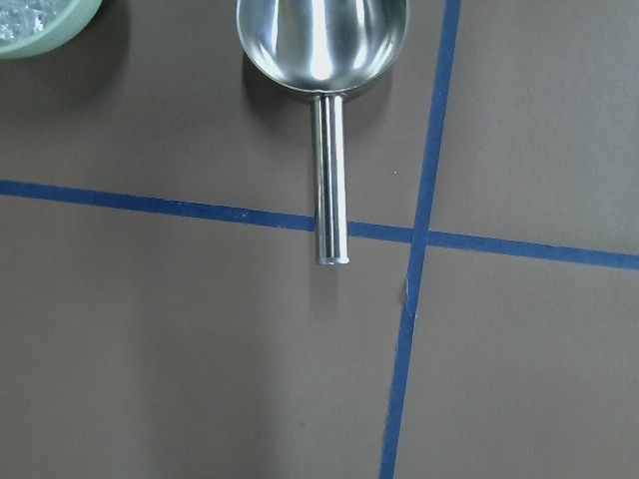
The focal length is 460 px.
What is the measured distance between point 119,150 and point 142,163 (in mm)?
17

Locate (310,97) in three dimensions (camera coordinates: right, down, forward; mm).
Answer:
(-6, -81, 264)

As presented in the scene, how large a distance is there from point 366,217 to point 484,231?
0.08m

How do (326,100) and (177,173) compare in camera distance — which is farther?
(177,173)

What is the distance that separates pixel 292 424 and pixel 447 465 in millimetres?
113

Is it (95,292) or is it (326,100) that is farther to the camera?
(95,292)

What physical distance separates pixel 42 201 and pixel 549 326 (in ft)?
1.16

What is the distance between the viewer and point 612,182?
1.014 ft

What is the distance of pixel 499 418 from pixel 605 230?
148 millimetres

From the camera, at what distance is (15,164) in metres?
0.31

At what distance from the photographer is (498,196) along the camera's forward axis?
309mm

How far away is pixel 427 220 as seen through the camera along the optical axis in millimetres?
310

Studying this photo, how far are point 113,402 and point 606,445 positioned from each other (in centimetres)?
34.6

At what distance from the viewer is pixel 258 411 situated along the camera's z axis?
1.049 feet

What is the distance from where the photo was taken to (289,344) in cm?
31.6

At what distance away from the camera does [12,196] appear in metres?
0.31

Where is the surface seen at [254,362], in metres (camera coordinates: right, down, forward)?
(-0.046, 0.086, 0.317)

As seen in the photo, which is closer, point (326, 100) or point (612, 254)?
point (326, 100)

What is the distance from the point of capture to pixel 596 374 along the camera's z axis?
0.32 metres

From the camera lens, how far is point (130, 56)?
301mm

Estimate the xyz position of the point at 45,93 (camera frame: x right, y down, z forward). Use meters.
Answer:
(-0.181, -0.095, 0.303)
